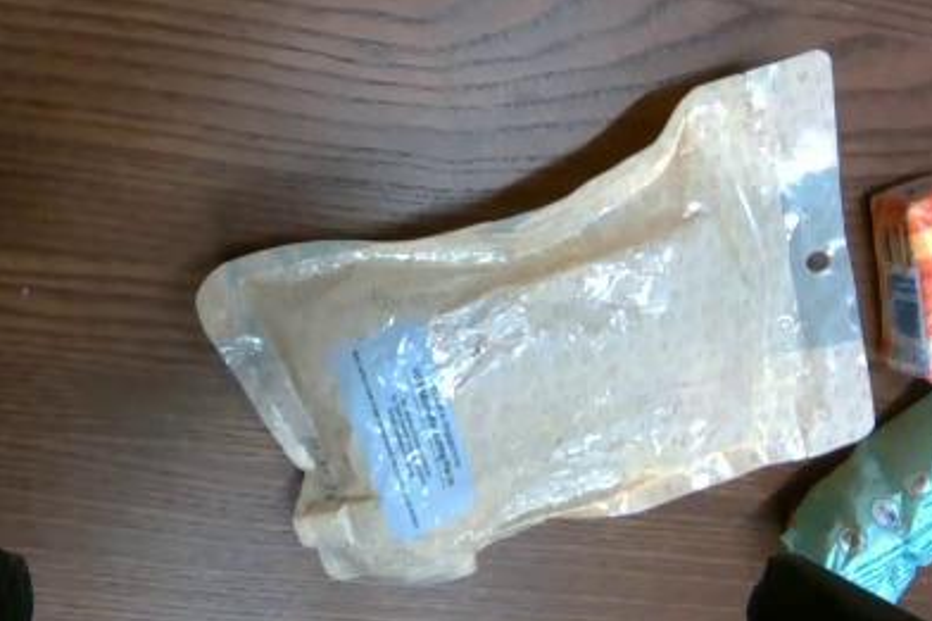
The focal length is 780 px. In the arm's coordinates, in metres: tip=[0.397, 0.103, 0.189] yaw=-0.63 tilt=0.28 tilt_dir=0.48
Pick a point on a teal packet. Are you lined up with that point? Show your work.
Teal packet: at (926, 498)
Going straight down, the gripper lands at: (314, 310)
Gap right in the picture ≈ 0.237 m
Gap up in the picture ≈ -0.079 m
Picture right, in the arm's axes = (cos(yaw), sin(yaw)) = (cos(-0.63), sin(-0.63)) = (0.808, -0.589)
Picture up, in the arm's axes = (-sin(yaw), cos(yaw)) = (0.589, 0.808)
Move = gap right × picture right + gap up × picture up = 0.237 × (0.808, -0.589) + (-0.079) × (0.589, 0.808) = (0.145, -0.203) m
Target = tip + move = (0.397, 0.103) + (0.145, -0.203) = (0.542, -0.100) m
Distance to move = √(0.145² + (-0.203)²) = 0.249 m
Lined up (within 0.02 m)? 0.249 ≥ 0.02, so no
